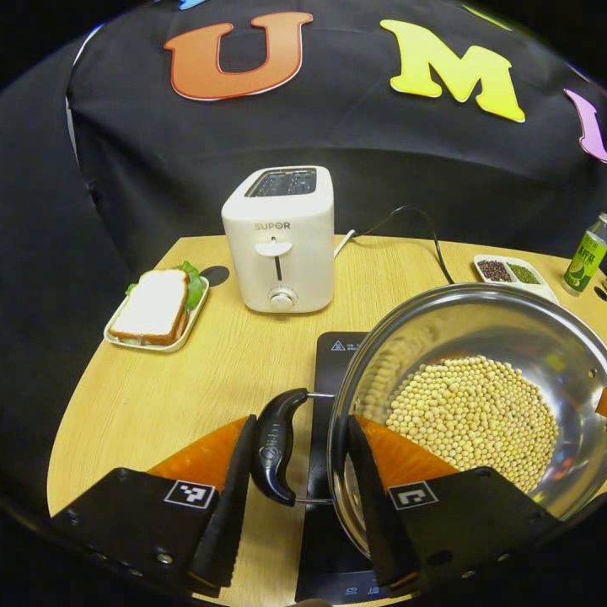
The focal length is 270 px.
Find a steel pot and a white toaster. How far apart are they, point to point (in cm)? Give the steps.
Steel pot: pixel (468, 319), depth ≈ 20.1 cm
White toaster: pixel (281, 205), depth ≈ 24.1 cm
Gap in the image plane ≈ 20.3 cm
Depth gap = 24.1 - 20.1 = 4.0 cm
Straight-line distance = √(gap in the image plane² + depth gap²) = √(20.3² + 4.0²) = 20.7 cm
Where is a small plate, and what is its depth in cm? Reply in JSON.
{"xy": [108, 338], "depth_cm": 27.8}
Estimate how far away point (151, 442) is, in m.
0.201
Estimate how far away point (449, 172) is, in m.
0.448
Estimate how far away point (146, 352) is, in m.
0.286
